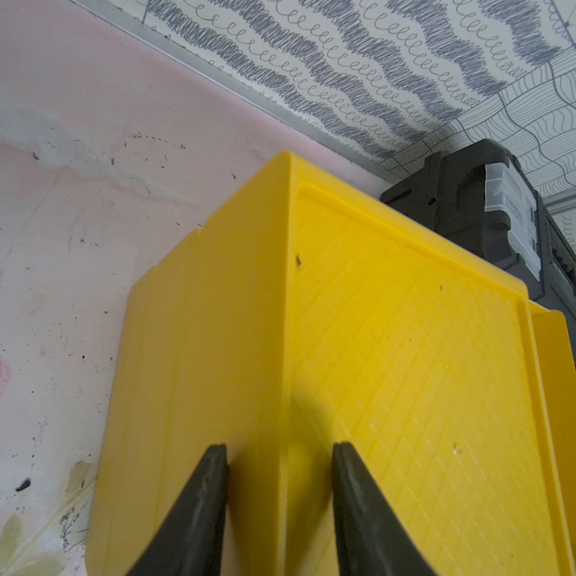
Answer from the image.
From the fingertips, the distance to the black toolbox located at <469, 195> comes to 393 millimeters.
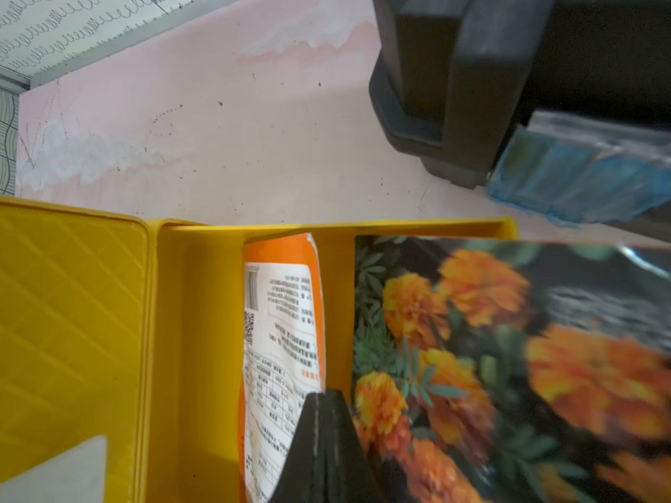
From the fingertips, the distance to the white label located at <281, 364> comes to 27 millimeters.
